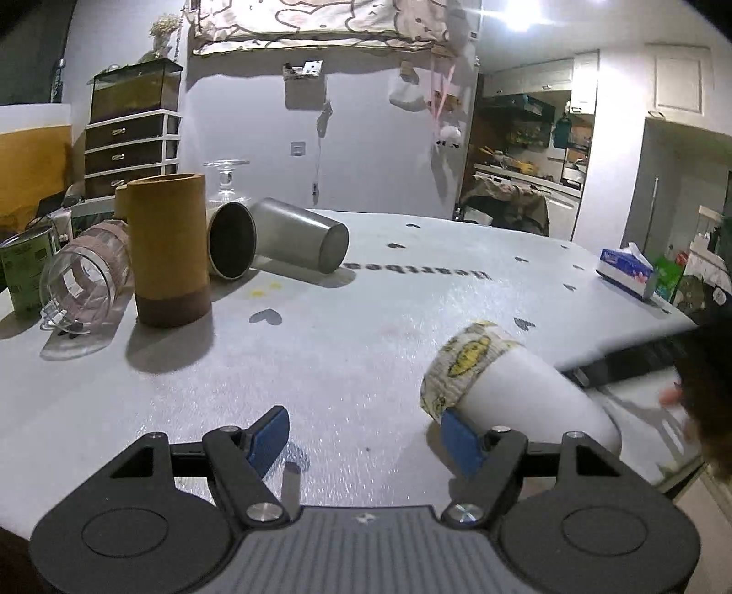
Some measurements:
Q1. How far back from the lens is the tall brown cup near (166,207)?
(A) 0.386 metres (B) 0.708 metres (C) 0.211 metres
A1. C

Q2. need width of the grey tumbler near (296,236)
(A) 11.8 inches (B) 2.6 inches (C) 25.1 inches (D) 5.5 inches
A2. B

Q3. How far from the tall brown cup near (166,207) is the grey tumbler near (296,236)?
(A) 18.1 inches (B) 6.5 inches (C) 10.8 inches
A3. B

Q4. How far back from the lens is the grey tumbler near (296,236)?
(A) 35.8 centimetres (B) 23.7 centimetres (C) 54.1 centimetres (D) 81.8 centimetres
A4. A

